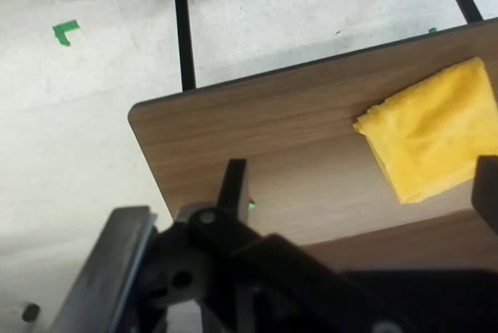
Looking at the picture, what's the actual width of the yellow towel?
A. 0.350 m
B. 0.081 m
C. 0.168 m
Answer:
C. 0.168 m
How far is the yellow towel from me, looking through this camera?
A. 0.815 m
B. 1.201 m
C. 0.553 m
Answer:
C. 0.553 m
